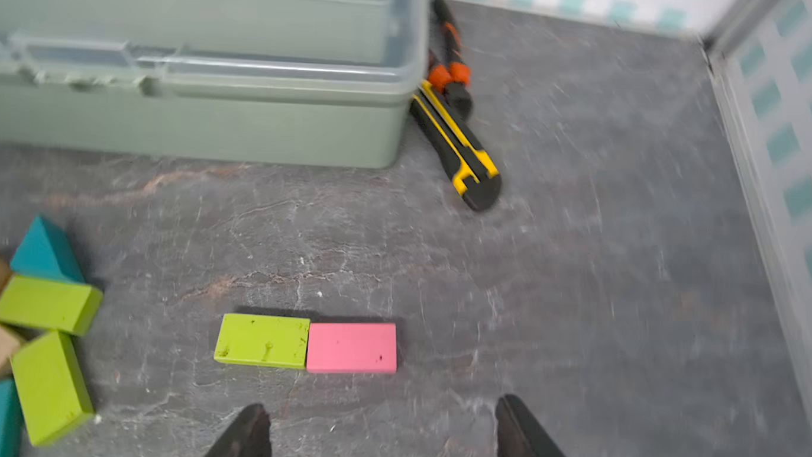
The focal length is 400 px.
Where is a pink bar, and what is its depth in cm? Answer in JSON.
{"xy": [352, 348], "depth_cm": 27.1}
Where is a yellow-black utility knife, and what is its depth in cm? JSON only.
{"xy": [461, 142], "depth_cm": 35.5}
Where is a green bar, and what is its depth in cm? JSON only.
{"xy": [263, 340], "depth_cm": 27.3}
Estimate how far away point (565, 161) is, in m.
0.367
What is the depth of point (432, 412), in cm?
26.6
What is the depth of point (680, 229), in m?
0.335
